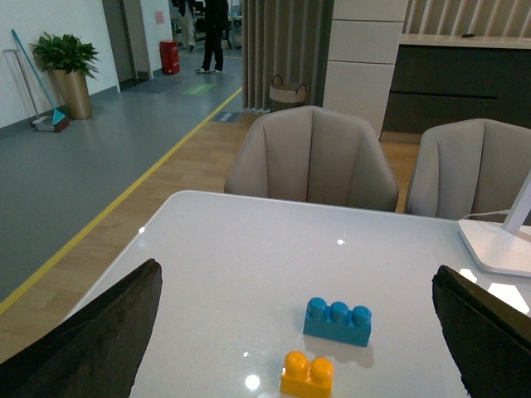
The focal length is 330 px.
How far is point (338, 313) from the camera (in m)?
0.460
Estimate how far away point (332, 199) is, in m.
0.923
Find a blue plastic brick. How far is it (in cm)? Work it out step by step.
Location: (333, 322)
Edges: (305, 315), (370, 327)
Size in pixels = √((370 − 305)² + (327 − 315)²) = 66 px
Real size ≈ 9.1 cm
Distance = focal length × real size / size in pixels = 330 × 9.1 / 66 = 45.5 cm
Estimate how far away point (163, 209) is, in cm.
81.3
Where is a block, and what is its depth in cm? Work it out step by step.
Location: (304, 379)
Edges: (283, 371), (331, 381)
Size in pixels = √((331 − 283)² + (381 − 371)²) = 49 px
Real size ≈ 5.8 cm
Distance = focal length × real size / size in pixels = 330 × 5.8 / 49 = 39.1 cm
